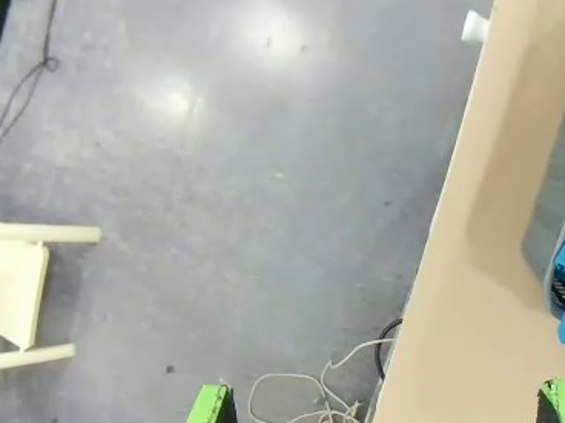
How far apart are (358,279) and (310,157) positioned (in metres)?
0.318

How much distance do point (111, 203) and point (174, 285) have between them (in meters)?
0.280

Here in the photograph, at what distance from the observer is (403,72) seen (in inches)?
49.47

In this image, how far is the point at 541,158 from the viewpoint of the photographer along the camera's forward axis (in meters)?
0.418

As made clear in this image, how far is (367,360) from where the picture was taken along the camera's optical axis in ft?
4.434

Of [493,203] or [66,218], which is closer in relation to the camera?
[493,203]

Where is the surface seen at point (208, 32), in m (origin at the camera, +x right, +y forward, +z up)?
(-0.196, 1.353, 0.448)

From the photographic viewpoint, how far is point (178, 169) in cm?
140.9

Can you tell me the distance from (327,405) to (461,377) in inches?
39.42

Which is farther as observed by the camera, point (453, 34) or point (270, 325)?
point (270, 325)

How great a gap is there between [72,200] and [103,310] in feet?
1.041

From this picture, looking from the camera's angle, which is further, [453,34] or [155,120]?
[155,120]

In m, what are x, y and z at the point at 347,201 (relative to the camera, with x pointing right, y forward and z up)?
(0.154, 1.320, 0.024)

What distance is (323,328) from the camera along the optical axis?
1368 mm

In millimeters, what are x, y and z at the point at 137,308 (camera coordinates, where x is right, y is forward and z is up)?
(-402, 1481, -263)

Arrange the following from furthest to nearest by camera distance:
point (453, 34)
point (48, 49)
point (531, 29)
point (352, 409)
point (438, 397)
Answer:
1. point (48, 49)
2. point (352, 409)
3. point (453, 34)
4. point (438, 397)
5. point (531, 29)

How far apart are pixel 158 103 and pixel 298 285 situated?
58.6 centimetres

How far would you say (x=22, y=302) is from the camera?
1.354 m

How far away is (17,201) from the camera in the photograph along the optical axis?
1540mm

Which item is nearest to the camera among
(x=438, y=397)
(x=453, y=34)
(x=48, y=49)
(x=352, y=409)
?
(x=438, y=397)

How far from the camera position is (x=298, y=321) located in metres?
1.381

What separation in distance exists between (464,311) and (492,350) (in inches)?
1.74

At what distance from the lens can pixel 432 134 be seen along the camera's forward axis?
4.125 ft
